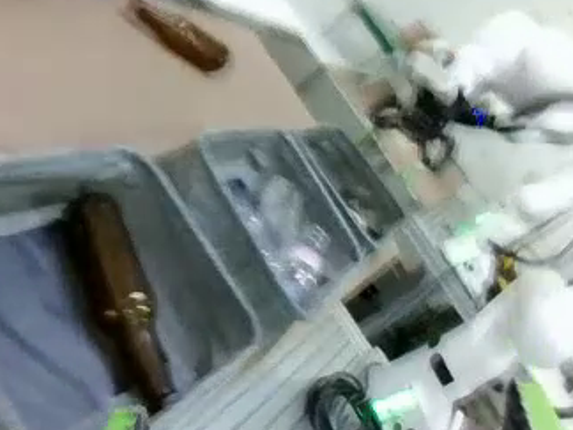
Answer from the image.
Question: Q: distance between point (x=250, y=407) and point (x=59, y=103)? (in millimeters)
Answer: 474 mm.

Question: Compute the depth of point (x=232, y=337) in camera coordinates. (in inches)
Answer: 22.6 in.

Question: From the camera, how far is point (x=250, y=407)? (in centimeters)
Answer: 85.1 cm.

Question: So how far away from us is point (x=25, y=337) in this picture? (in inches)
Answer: 17.7 in.

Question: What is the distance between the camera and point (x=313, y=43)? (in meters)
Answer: 2.201 m.

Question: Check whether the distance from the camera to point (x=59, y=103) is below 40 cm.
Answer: No.

